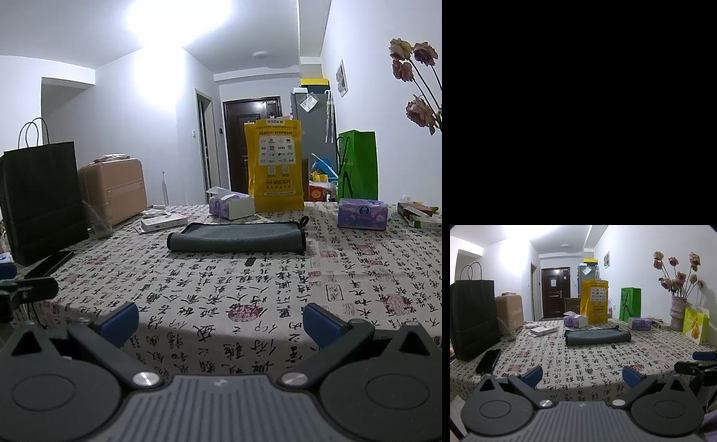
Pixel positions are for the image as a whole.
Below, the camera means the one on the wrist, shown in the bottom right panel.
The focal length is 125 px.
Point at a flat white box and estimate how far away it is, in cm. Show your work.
Pixel: (543, 330)
Opposite edges: (531, 333), (557, 327)
Span in pixels = √((557 - 531)² + (333 - 327)²) = 27 px
Real span ≈ 15.1 cm
Depth = focal length · real span / span in pixels = 125 · 15.1 / 27 = 69.9 cm
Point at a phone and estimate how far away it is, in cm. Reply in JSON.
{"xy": [488, 360], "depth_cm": 34.8}
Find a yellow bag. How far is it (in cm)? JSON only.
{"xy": [594, 301], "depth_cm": 80.1}
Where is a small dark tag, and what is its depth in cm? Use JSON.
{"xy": [614, 347], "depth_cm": 49.0}
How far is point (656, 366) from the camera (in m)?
0.330
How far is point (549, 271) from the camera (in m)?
4.496
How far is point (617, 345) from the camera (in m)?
0.499
